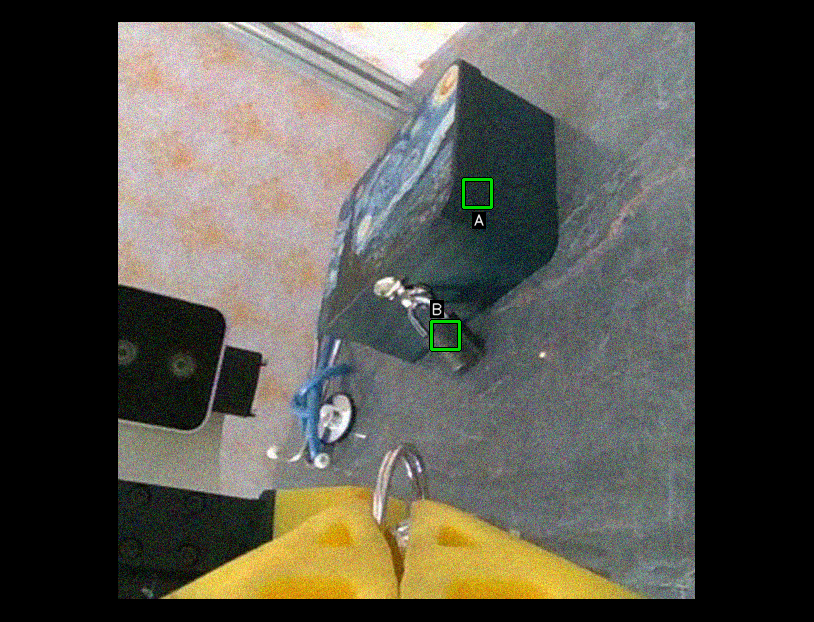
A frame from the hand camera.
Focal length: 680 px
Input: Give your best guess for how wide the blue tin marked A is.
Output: 19.7 centimeters
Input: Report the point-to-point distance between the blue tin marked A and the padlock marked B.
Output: 9.6 centimeters
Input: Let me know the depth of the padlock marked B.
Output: 41.5 centimeters
